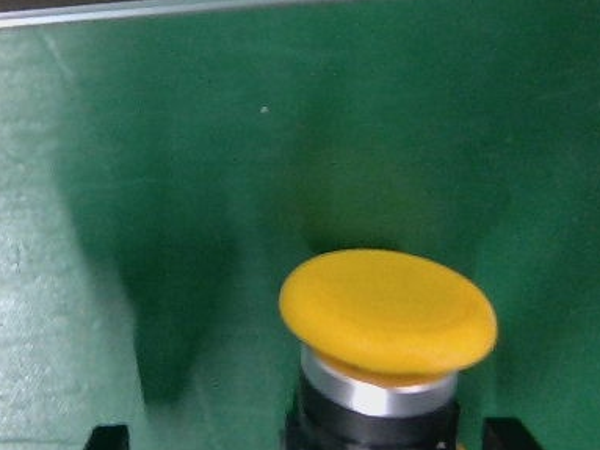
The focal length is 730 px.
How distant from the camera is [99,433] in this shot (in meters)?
0.14

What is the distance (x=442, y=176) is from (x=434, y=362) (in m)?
0.04

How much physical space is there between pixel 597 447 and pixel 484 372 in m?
0.04

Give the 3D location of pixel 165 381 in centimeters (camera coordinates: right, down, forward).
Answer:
(-2.9, 3.4, 15.6)

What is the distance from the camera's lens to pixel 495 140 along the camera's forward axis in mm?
144

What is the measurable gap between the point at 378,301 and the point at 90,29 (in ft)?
0.23

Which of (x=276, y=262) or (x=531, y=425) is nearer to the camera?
(x=276, y=262)

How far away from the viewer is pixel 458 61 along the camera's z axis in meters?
0.14

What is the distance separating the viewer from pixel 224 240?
0.15m

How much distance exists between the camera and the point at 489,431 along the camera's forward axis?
14.4 centimetres

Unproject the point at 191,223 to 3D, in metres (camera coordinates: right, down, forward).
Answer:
(-0.022, 0.000, 0.144)

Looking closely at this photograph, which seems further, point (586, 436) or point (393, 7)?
point (586, 436)

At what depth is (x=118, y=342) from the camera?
0.15m

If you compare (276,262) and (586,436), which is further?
(586,436)

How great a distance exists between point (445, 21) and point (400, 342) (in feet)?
0.19

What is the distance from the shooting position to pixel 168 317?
151 millimetres

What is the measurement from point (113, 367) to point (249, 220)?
44mm

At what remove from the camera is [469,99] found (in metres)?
0.14

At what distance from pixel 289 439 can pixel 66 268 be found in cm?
5.5

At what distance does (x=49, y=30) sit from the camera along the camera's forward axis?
0.418 feet

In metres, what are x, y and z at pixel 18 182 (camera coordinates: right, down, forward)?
(-0.054, -0.008, 0.137)
